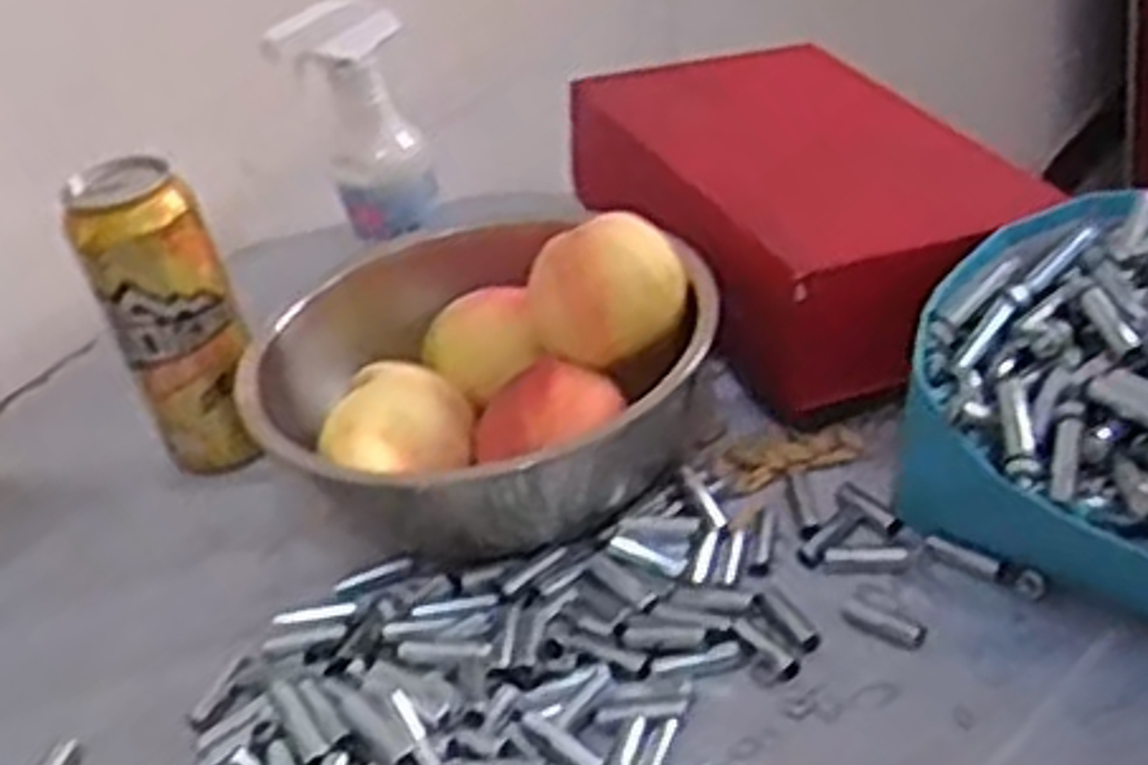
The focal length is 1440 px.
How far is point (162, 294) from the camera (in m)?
0.739
